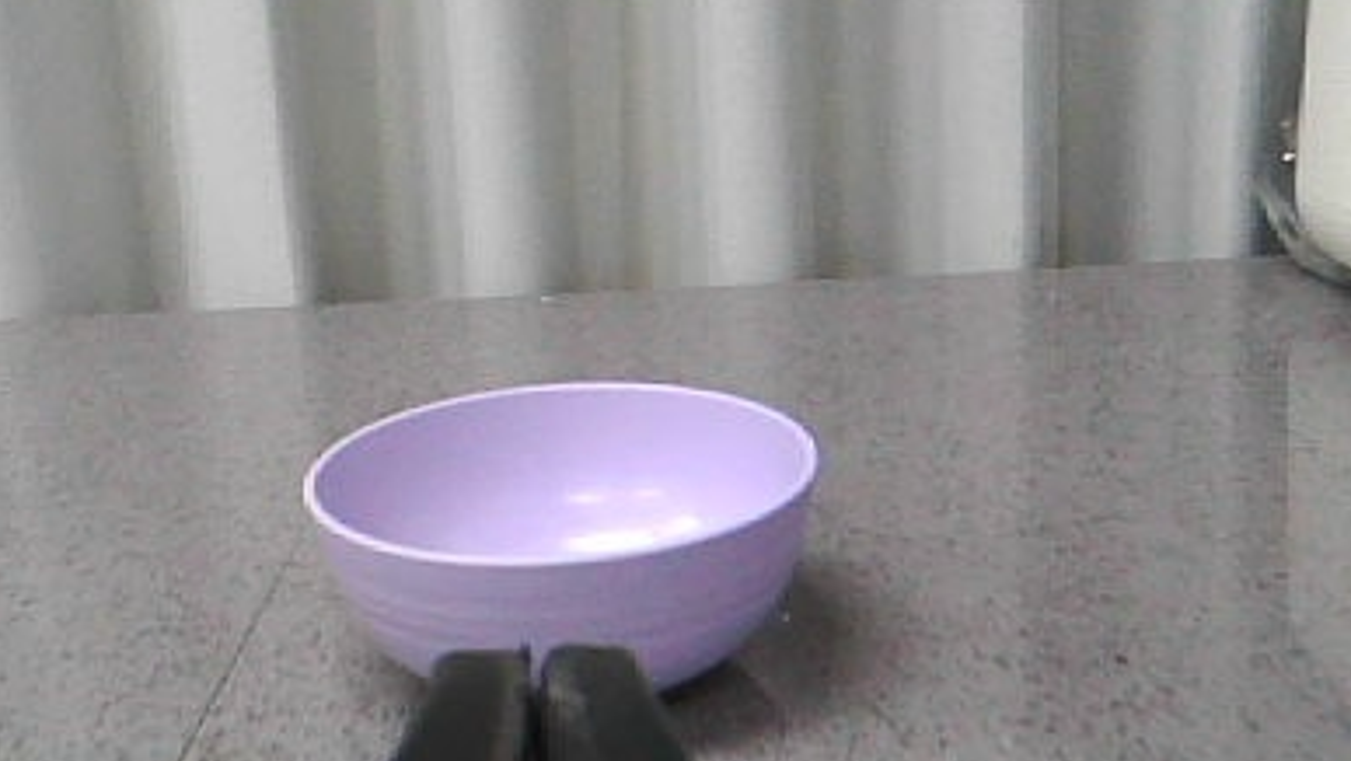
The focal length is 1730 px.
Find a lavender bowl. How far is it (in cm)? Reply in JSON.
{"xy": [598, 511], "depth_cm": 50.4}
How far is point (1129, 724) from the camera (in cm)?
41.5
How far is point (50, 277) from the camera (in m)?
0.901
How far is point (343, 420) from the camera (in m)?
0.684
